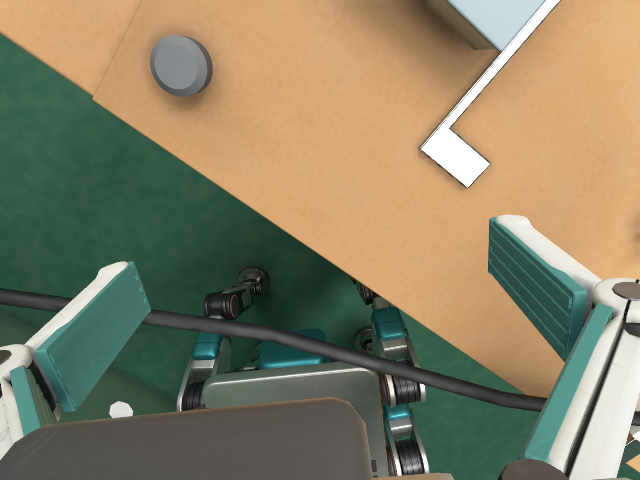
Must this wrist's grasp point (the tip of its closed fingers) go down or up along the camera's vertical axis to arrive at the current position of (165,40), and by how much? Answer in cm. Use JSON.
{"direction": "up", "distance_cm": 15.9}

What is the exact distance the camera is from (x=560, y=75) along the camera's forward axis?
0.336m

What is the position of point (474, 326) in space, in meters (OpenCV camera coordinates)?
(0.163, 0.092, 0.437)

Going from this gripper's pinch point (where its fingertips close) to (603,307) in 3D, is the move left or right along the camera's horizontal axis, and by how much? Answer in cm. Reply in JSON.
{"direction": "right", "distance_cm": 7.4}

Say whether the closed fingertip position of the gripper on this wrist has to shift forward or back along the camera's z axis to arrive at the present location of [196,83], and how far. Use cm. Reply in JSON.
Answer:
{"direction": "forward", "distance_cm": 14.7}

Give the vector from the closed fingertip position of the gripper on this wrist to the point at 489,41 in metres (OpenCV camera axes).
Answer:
(0.118, -0.145, 0.107)

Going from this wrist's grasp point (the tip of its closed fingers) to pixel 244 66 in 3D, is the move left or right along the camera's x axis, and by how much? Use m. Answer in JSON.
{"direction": "left", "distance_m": 0.057}

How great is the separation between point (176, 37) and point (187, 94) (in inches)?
1.59

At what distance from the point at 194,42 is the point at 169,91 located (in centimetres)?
4.2

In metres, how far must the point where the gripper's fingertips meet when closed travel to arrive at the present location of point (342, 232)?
0.224

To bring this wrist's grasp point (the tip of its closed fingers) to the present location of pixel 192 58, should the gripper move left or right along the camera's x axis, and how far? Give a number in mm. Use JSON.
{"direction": "left", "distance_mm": 92}

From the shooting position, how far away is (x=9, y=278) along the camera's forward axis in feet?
4.103

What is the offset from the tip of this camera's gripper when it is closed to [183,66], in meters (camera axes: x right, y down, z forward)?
(-0.100, -0.142, 0.140)

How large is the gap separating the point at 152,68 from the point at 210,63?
44mm

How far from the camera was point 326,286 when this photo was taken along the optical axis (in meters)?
1.255

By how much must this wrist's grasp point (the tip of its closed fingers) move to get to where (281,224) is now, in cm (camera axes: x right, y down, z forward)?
(-3.3, -2.5, 21.9)

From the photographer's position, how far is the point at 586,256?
40.3 centimetres

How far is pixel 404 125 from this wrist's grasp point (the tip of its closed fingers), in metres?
0.224

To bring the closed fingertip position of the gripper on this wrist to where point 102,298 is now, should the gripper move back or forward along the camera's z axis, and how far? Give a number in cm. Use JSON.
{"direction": "back", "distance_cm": 2.4}

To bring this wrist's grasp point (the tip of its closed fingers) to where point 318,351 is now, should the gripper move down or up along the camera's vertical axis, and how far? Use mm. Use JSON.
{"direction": "down", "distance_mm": 105}
